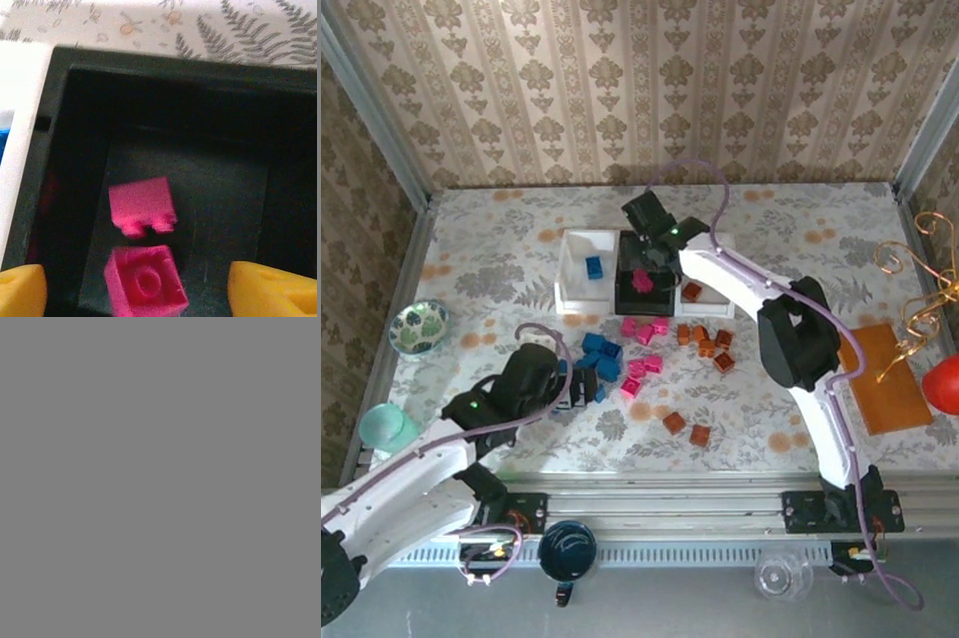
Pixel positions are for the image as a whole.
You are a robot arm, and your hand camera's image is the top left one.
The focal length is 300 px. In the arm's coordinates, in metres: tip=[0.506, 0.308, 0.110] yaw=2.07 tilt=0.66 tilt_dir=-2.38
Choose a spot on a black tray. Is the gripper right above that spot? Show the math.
Black tray: at (192, 69)
Spot straight below the gripper: (156, 259)
Error right in the image ≈ 0.021 m
Error up in the image ≈ 0.074 m
Image right, in the arm's axes = (cos(yaw), sin(yaw)) = (cos(2.07), sin(2.07)) = (-0.479, 0.878)
Image up, in the arm's axes = (-sin(yaw), cos(yaw)) = (-0.878, -0.479)
Move = error right × image right + error up × image up = 0.021 × (-0.479, 0.878) + 0.074 × (-0.878, -0.479) = (-0.075, -0.017) m
Goal = tip + move = (0.506, 0.308) + (-0.075, -0.017) = (0.431, 0.291) m
Length of the move = √((-0.075)² + (-0.017)²) = 0.077 m
Lined up (within 0.02 m)? 0.077 ≥ 0.02, so no
